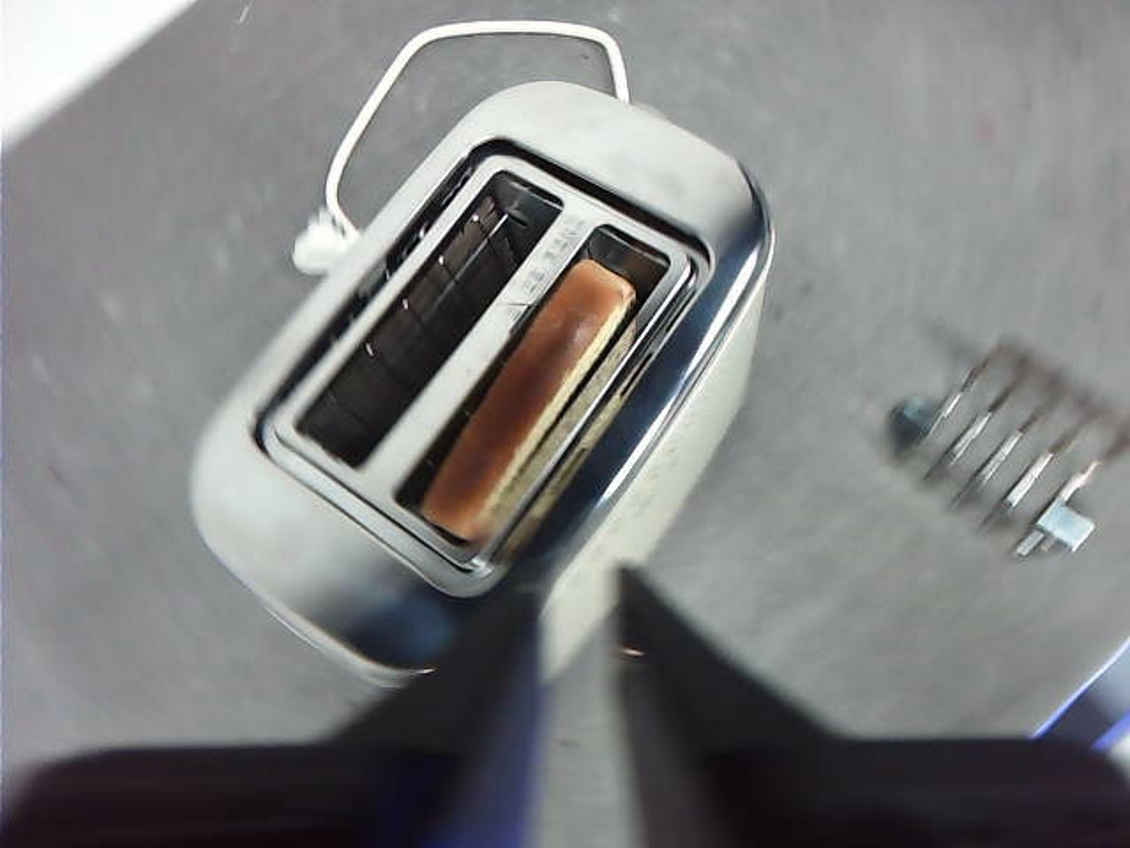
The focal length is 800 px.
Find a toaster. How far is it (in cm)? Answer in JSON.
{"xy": [320, 458], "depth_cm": 30.3}
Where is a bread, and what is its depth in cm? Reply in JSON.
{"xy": [574, 325], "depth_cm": 27.3}
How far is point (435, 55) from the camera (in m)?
0.598
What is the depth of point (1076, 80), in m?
0.521
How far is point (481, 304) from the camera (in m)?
0.394
